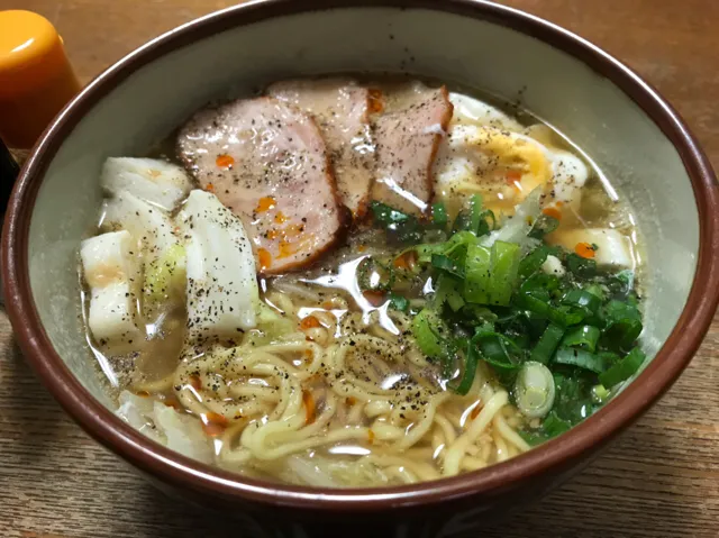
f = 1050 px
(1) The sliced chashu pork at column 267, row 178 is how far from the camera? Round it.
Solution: It's 29 centimeters away.
